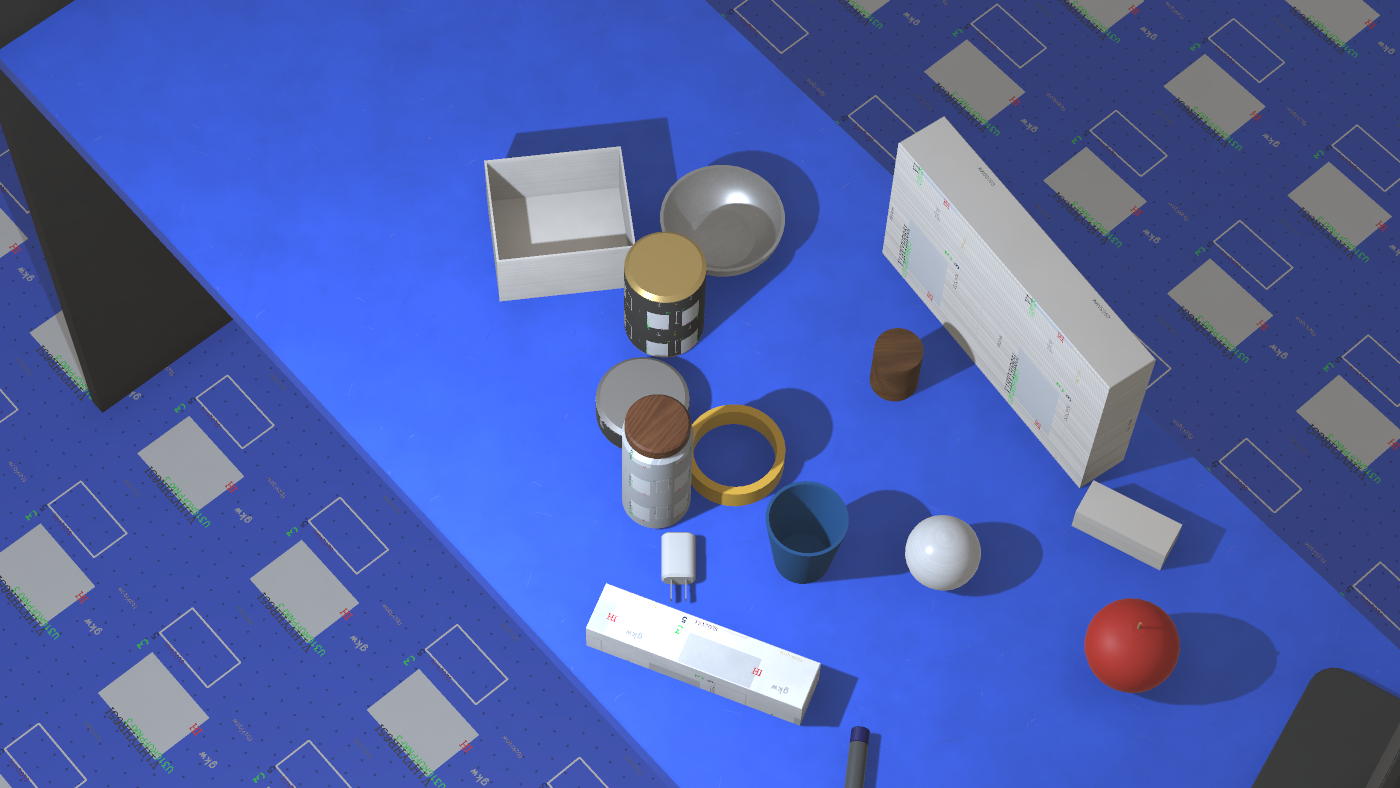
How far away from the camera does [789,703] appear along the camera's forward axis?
101.80 inches

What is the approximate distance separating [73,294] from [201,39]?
1.676 ft

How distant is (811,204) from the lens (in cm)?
286.9

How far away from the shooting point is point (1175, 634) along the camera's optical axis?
2602 mm

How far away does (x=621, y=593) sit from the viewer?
8.631 feet

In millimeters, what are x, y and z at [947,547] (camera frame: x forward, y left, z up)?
(2630, -216, -134)

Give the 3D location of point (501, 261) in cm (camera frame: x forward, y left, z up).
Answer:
(274.8, 18.1, 12.1)

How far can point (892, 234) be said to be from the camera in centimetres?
279.9

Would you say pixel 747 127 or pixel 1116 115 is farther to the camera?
pixel 1116 115

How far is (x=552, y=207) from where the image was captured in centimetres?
285.7

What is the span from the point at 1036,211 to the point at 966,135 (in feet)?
0.453

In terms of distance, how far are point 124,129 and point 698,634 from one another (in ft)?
2.527

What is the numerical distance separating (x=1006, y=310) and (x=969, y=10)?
1.289 metres

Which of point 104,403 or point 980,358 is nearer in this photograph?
point 980,358

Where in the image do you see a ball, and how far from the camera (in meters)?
[943,552], 2.629 meters

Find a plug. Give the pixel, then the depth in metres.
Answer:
[678, 559], 2.668 metres

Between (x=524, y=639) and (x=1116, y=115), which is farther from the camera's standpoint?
(x=1116, y=115)

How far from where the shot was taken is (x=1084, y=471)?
2.702 m

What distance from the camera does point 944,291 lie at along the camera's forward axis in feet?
9.067
